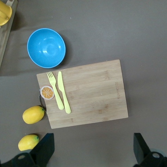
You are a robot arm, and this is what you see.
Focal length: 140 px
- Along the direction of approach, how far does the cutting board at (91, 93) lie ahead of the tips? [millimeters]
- Around 370 millimeters forward.
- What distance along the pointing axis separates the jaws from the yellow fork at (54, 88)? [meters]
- 0.366 meters ahead.
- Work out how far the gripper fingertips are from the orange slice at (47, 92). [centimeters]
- 42.6 centimeters away.
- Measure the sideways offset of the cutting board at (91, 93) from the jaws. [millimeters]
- 34 millimeters to the left or so.
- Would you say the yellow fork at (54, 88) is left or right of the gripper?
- Left, I think.
